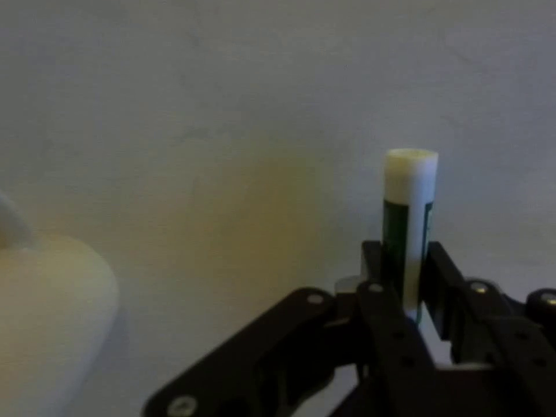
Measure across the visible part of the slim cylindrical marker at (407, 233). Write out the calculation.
Real span ~ 1.6 cm
Endpoints: (382, 231), (428, 236)
Span in the image = sqrt((428 - 382)**2 + (236 - 231)**2) = 46 px
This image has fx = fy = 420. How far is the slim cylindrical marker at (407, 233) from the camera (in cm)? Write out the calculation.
Distance = focal length * real span / span in the image = 420 * 1.6 / 46 = 14.6 cm
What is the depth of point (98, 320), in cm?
17.0
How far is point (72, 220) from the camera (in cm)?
18.9
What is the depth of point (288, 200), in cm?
18.3
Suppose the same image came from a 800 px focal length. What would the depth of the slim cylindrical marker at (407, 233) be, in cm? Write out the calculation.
Distance = focal length * real span / span in the image = 800 * 1.6 / 46 = 27.8 cm
